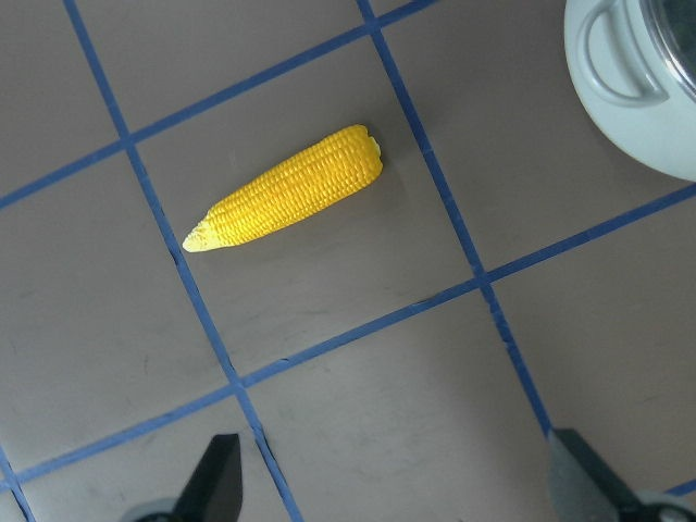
- longest dimension the corn
Measure in centimetres.
- Approx. 18.4 centimetres.
- How far off is the corn from whoever took this picture in centimetres?
- Approx. 39.6 centimetres.
- Wider than 6.7 centimetres? I mean the corn. Yes or no?
- No.
